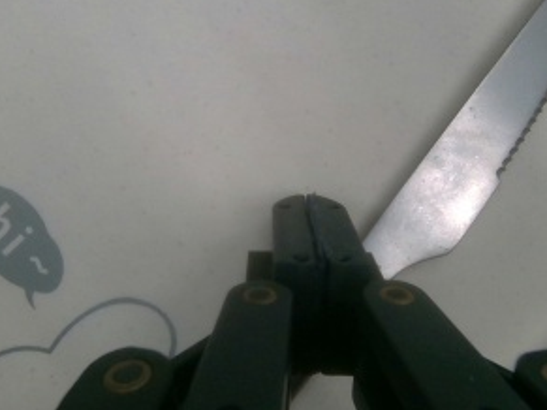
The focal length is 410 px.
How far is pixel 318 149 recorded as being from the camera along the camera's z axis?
112 millimetres

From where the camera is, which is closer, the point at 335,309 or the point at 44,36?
the point at 335,309

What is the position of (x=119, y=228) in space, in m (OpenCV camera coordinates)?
(-0.042, 0.006, 0.110)

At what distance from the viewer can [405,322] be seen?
6.3cm

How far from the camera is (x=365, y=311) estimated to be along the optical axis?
0.068 metres

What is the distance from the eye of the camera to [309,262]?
2.93 inches

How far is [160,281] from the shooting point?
0.111 metres

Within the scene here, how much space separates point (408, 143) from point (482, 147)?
0.021 metres

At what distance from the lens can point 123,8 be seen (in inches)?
4.25

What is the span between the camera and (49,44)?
0.352ft

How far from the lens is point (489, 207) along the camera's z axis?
11.5 centimetres

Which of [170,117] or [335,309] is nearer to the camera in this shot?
[335,309]

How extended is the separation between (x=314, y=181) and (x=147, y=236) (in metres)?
0.048

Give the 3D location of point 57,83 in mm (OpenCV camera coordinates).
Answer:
(-58, -33, 108)

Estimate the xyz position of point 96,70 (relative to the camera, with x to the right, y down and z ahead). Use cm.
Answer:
(-4.7, -3.6, 10.8)

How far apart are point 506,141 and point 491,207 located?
1.9 centimetres

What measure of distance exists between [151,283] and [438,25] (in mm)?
106

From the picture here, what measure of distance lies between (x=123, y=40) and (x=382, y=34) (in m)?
0.071

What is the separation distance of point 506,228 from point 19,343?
5.43 inches

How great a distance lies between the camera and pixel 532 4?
11.4 cm
